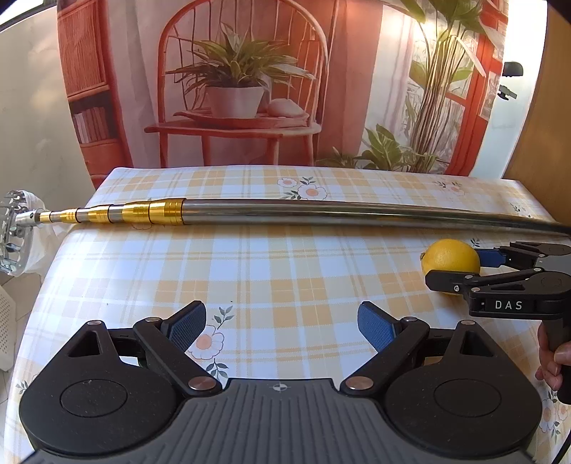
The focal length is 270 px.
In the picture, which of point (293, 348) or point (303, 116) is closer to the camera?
point (293, 348)

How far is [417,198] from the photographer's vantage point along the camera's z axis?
1.180 feet

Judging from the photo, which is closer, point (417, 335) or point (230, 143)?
point (417, 335)

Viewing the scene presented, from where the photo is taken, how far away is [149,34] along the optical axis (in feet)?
1.415

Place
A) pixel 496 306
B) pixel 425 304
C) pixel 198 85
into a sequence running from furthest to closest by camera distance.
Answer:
pixel 198 85 → pixel 425 304 → pixel 496 306

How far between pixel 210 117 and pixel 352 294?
22.65 inches

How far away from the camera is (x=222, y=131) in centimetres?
63.7

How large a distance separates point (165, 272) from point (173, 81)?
1.755 ft

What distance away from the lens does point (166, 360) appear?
6.8 centimetres

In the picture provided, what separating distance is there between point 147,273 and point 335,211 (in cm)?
20.3

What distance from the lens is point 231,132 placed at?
0.642 metres

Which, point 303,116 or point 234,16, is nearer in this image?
point 234,16

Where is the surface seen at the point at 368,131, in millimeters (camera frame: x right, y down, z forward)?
(230, -287, 631)

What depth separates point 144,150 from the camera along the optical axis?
65.7cm

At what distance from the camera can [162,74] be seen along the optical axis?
1.690 ft

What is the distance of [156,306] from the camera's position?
214mm

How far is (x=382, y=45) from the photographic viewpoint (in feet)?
1.513

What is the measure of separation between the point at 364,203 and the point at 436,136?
0.522 meters

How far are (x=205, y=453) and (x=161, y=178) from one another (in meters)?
0.392

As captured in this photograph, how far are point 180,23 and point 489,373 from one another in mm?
713

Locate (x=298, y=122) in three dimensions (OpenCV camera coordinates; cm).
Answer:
(4.6, -29.7, 62.3)

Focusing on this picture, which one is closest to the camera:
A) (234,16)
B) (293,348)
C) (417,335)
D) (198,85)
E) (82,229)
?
(417,335)

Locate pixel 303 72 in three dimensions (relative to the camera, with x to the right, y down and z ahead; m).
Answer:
(0.053, -0.390, 0.531)
